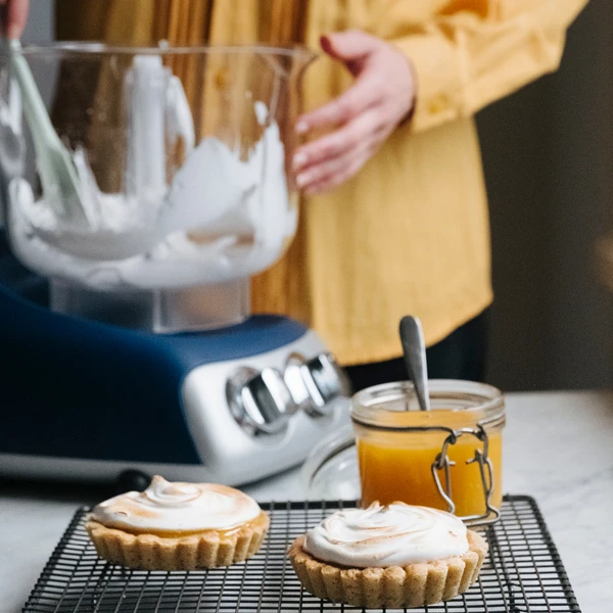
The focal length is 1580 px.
Edge to edge, the glass jar spans 3.5 inches.
In the real world, the longest dimension of the lemon meringue tartlet seen at 389,556 is about 3.8 inches.
Lengthwise, the tartlet crust seen at 390,577 comes in at around 3.5 inches.
Measured along its longest side, the meringue swirl seen at 178,508 is about 3.6 inches.
